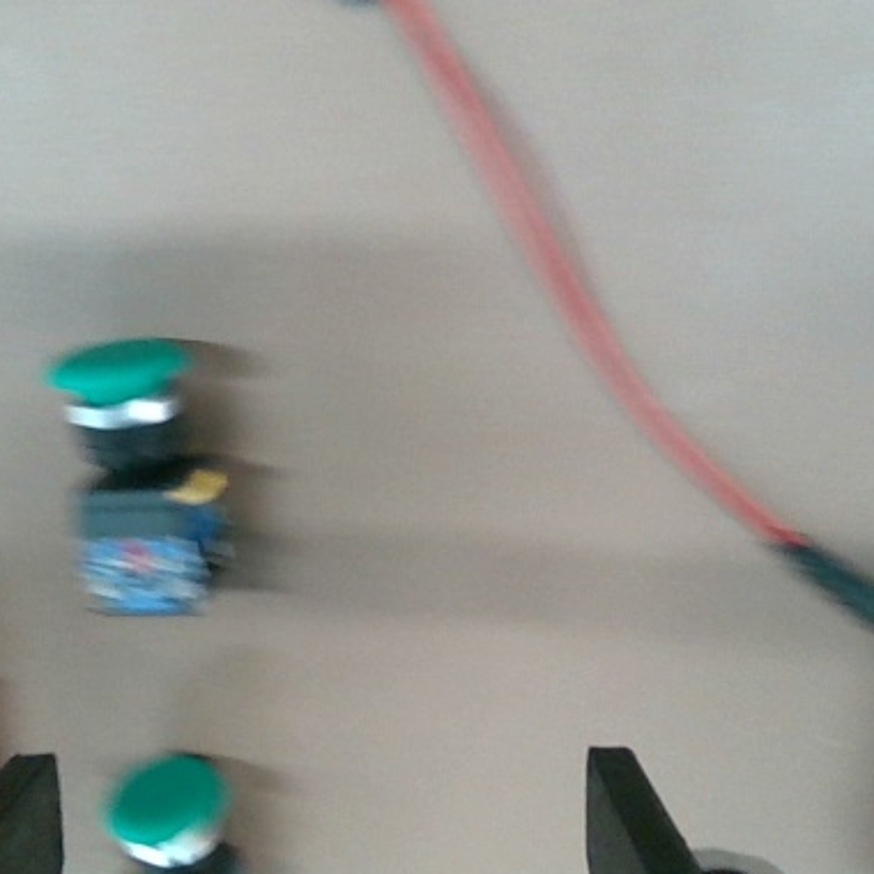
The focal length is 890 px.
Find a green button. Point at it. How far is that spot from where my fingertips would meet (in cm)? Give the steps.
Where the fingertips would meet: at (328, 770), depth ≈ 16.4 cm
Green button: at (125, 371), depth ≈ 24.4 cm
Ahead = object depth − fingertip depth = 24.4 − 16.4 = 8.0 cm
Right of the fingertips ≈ -6.1 cm
Down from the fingertips ≈ -7.9 cm
Total distance = √(ahead² + right² + down²) = √(8.0² + (-6.1)² + (-7.9)²) = 12.8 cm
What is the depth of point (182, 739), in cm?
31.0
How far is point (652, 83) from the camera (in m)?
0.23
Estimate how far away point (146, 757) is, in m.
0.32
